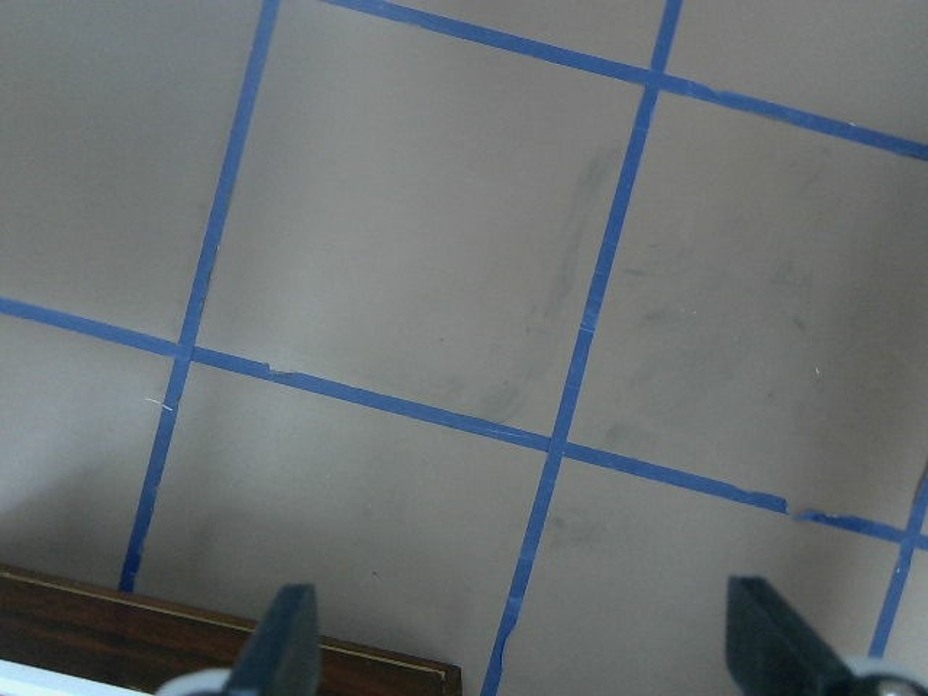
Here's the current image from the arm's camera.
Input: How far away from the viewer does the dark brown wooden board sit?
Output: 14.9 inches
